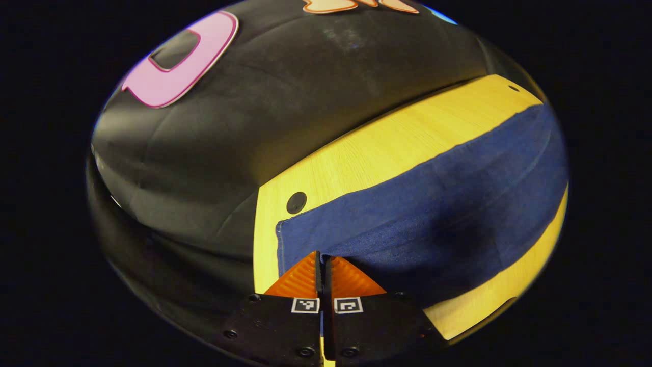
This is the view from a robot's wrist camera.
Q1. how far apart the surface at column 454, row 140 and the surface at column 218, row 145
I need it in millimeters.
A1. 467 mm

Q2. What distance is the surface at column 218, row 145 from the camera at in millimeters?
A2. 295 mm

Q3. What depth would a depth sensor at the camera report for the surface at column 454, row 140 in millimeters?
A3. 203 mm

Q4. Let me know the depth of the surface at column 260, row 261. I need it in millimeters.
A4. 277 mm

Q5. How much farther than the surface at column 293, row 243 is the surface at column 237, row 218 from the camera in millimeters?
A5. 249 mm

